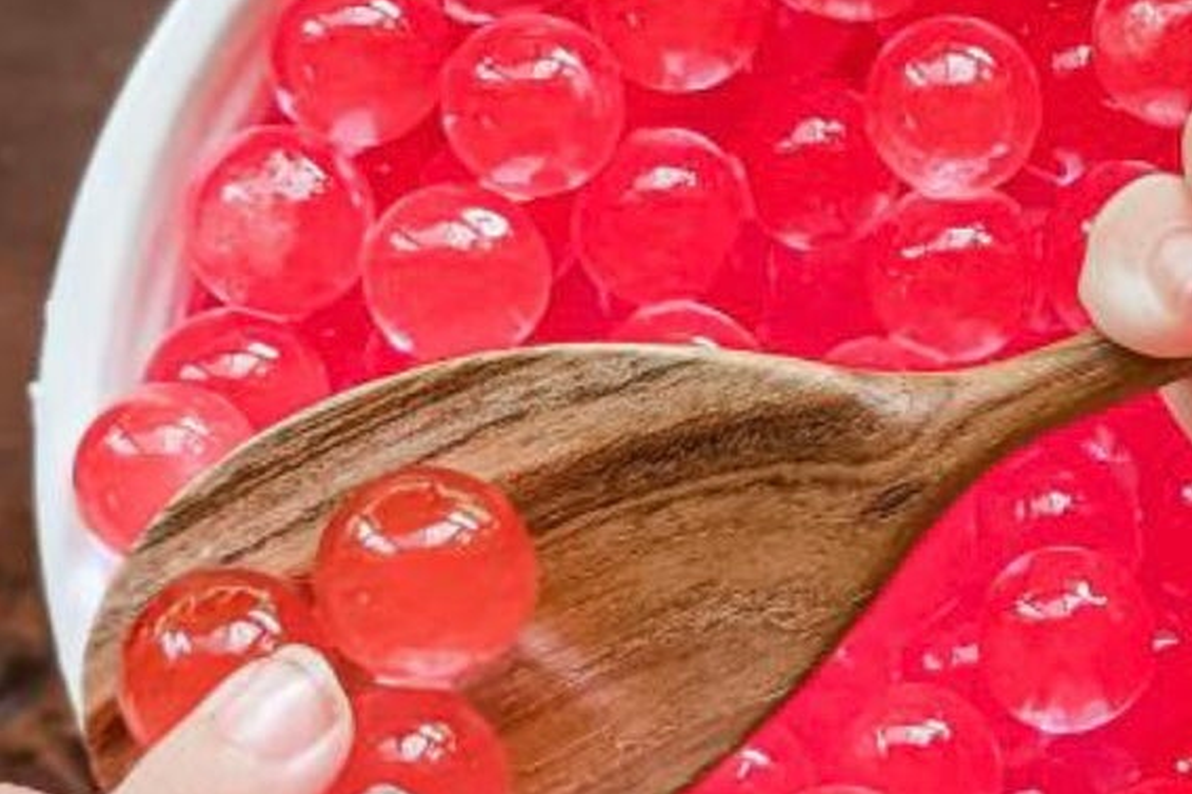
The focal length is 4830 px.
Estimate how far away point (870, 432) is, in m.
0.423
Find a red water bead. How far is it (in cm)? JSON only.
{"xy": [424, 576], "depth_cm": 40.6}
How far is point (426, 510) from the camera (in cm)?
40.6
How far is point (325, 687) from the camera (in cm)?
40.7
